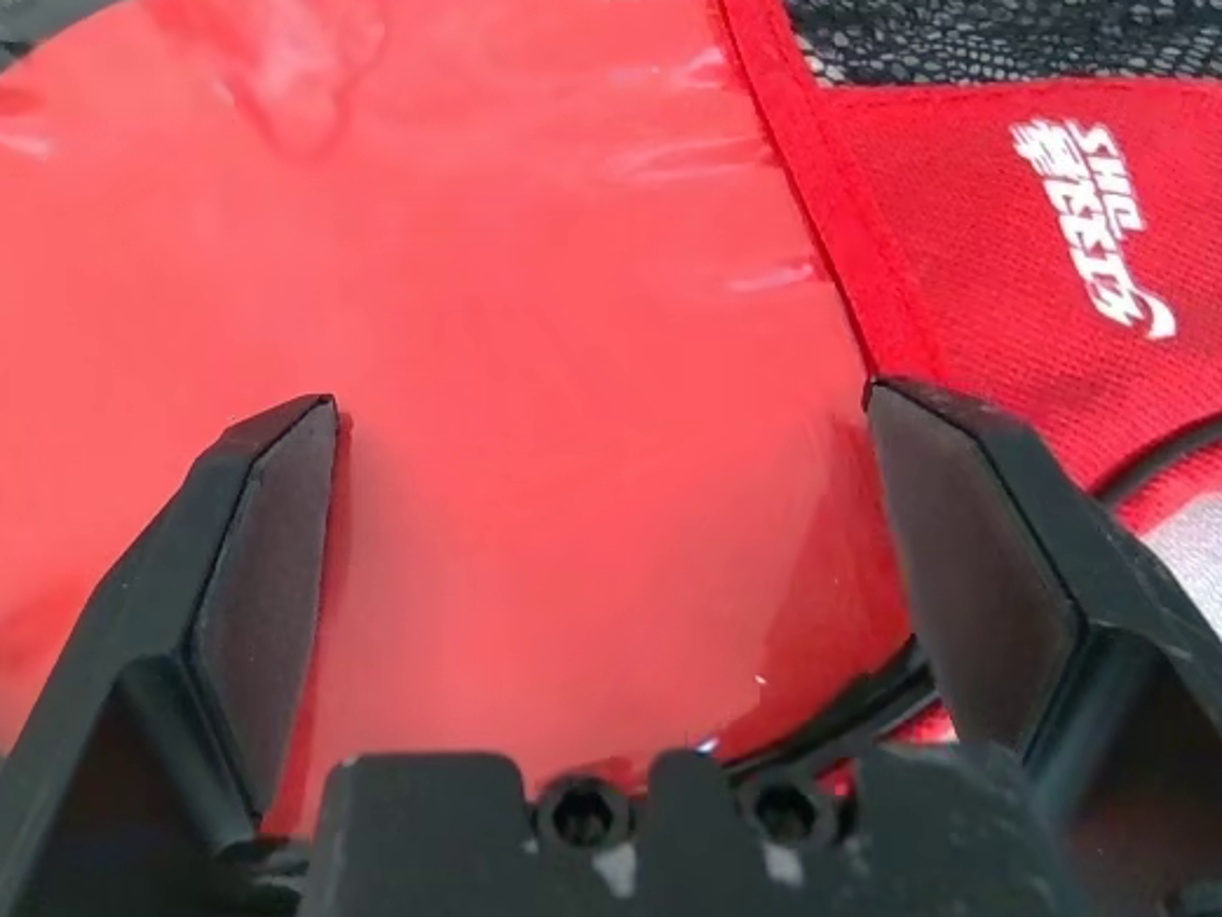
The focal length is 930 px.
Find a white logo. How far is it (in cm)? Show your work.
Position in the image: (1080, 160)
Endpoints: (1054, 123), (1162, 339)
Size in pixels = sqrt((1162 - 1054)^2 + (339 - 123)^2) = 241 px
Real size ≈ 3.7 cm
Depth = focal length * real size / size in pixels = 930 * 3.7 / 241 = 14.3 cm
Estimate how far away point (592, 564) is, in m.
0.12
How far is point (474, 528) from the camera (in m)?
0.12
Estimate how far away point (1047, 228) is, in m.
0.14
